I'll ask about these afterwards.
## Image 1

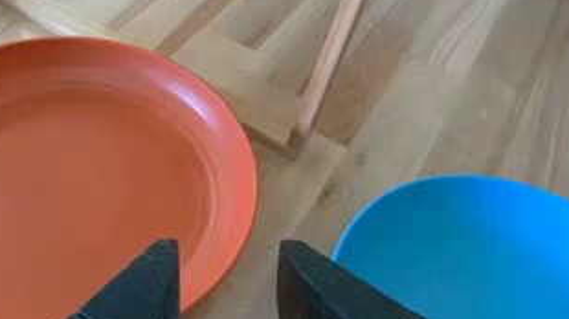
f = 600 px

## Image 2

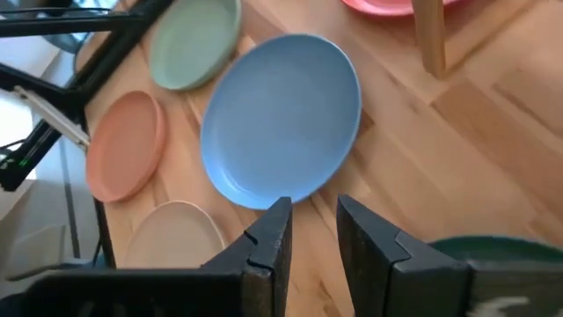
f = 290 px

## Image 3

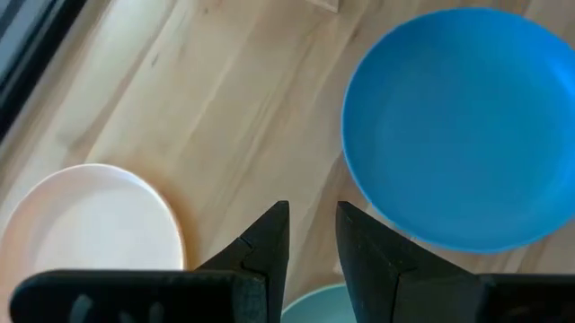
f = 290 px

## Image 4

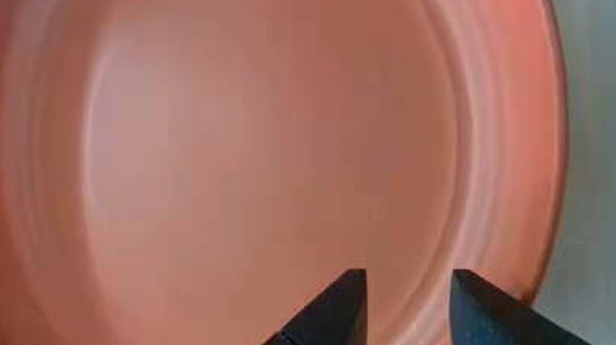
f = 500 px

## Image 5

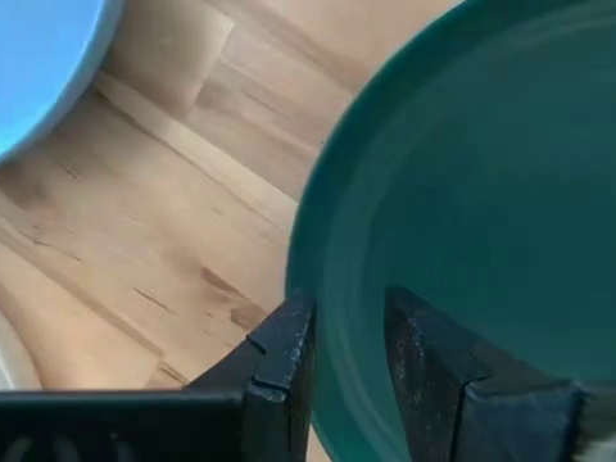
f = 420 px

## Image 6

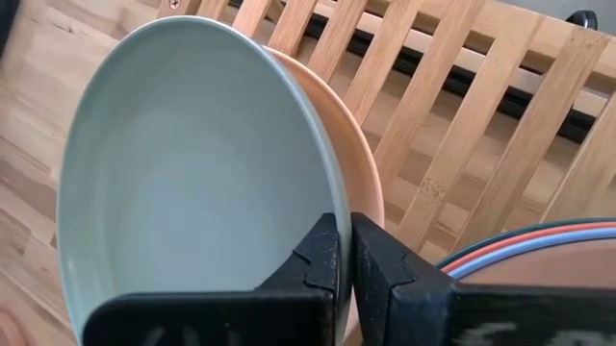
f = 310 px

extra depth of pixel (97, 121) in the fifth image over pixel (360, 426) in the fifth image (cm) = 3.4
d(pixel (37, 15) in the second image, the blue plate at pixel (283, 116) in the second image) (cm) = 48.5
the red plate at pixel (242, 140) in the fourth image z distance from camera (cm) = 16.1
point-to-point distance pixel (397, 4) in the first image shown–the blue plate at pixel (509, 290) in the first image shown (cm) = 26.0
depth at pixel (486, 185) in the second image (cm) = 22.5
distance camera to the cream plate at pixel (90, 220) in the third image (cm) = 28.6
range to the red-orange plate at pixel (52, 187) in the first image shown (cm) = 30.9
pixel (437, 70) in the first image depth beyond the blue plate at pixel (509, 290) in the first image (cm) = 12.2
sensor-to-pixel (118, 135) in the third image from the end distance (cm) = 18.6
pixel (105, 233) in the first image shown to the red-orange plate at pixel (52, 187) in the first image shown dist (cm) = 4.2
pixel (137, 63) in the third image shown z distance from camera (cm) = 30.0
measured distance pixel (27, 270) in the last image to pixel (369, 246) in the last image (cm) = 60.2
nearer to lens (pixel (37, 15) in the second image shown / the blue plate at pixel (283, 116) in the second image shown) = blue plate at pixel (283, 116) in the second image shown
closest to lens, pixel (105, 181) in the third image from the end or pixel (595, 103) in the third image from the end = pixel (595, 103) in the third image from the end
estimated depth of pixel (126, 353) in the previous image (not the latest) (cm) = 18.7
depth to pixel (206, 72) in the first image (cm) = 40.2
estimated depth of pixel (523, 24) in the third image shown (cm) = 23.3
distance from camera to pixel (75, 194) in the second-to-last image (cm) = 18.2
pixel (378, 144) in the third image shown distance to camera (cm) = 25.7
